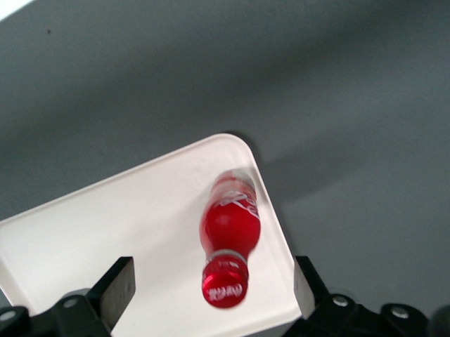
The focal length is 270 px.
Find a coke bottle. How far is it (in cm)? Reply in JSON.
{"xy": [230, 226], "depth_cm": 22.2}
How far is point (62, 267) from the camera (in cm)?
35.7
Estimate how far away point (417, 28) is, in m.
0.29
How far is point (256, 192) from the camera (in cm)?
32.9
